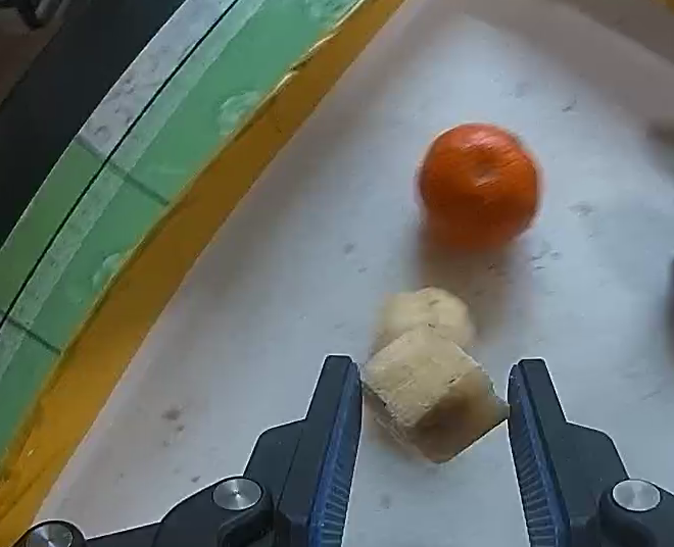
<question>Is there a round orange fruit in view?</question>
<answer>Yes, there is one.</answer>
<question>Find the depth of the pale banana chunk at (433, 407). No need to be exact.</question>
<answer>about 11 centimetres</answer>
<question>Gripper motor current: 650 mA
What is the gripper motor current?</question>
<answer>It is 650 mA.</answer>
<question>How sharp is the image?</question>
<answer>The image is somewhat soft and slightly blurry.</answer>
<question>Where along the depth axis is the spot at pixel (599, 264), counting from the camera? No need to be exact.</question>
<answer>about 18 centimetres</answer>
<question>How far does the spot at pixel (425, 521) lie from the point of view of this shot? No need to be exact.</question>
<answer>about 16 centimetres</answer>
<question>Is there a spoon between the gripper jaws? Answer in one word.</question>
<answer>No</answer>
